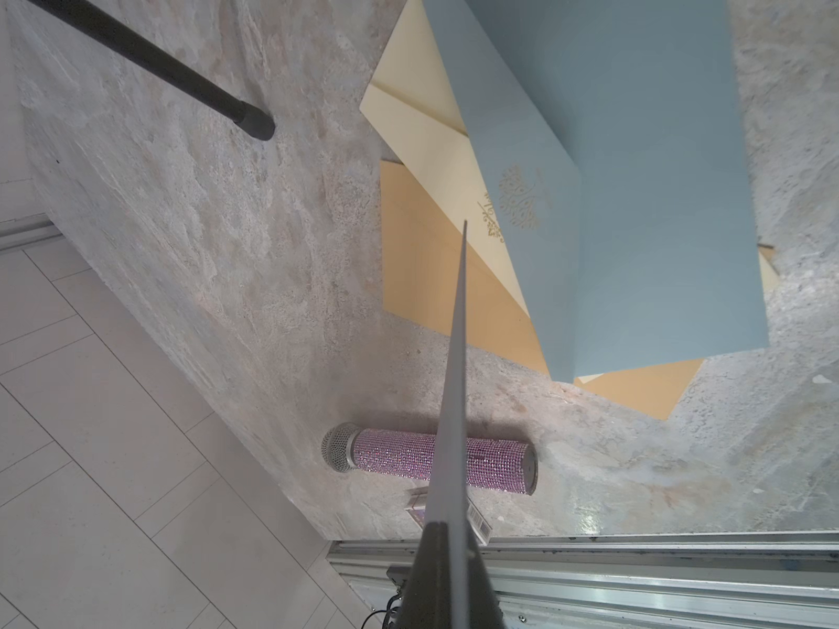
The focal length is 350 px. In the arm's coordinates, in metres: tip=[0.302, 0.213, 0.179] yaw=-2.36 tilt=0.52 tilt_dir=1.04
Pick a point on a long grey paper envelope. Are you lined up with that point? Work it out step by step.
Long grey paper envelope: pixel (623, 71)
Spot straight below the gripper: (577, 284)
Gap right in the image ≈ 0.000 m
Gap up in the image ≈ 0.098 m
Image right, in the arm's axes = (cos(yaw), sin(yaw)) = (cos(-2.36), sin(-2.36)) = (-0.710, -0.704)
Image up, in the arm's axes = (-sin(yaw), cos(yaw)) = (0.704, -0.710)
Move = gap right * image right + gap up * image up = 0.000 * (-0.710, -0.704) + 0.098 * (0.704, -0.710) = (0.069, -0.070) m
Goal = tip + move = (0.302, 0.213) + (0.069, -0.070) = (0.371, 0.143) m
Distance to move = sqrt(0.069^2 + (-0.070)^2) = 0.098 m
Lined up (within 0.02 m)? 0.098 >= 0.02, so no
